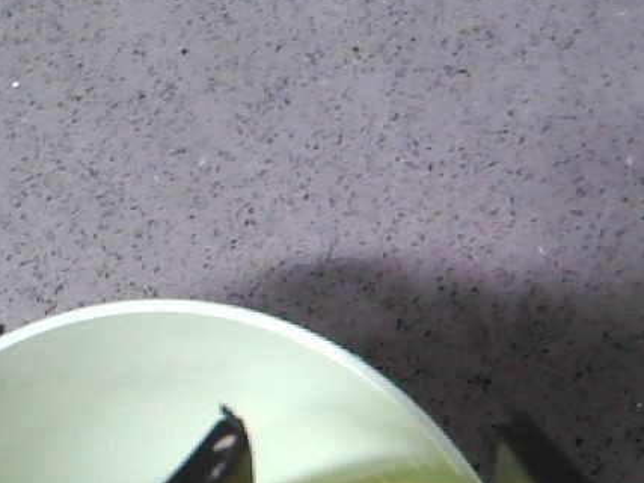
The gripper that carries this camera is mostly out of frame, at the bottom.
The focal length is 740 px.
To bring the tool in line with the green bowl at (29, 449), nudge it left.
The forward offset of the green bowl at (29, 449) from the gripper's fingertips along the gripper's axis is 3.8 inches.
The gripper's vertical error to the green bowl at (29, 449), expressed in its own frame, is 2.4 inches down.
